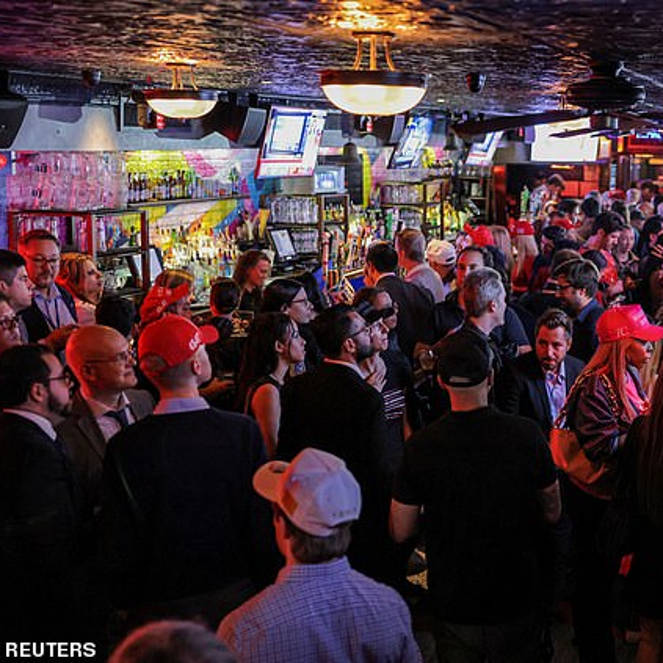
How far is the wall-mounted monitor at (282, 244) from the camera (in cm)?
1061.7
